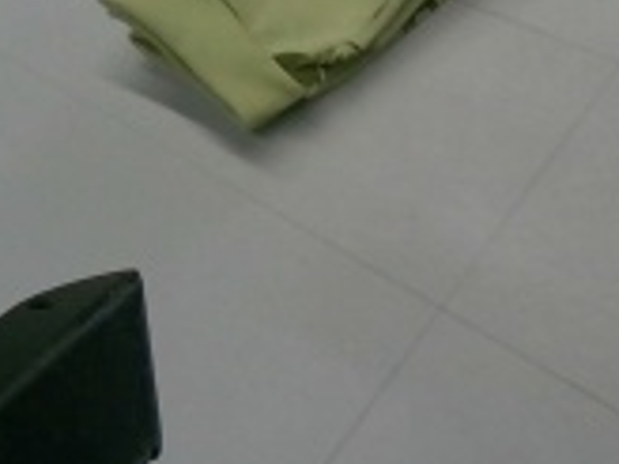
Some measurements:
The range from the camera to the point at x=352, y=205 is 9.4 in.
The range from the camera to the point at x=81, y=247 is 10.4 in.
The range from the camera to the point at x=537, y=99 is 9.3 in.
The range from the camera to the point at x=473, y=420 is 7.7 in.
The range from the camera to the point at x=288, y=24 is 10.0 in.
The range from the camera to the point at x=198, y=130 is 10.8 in.
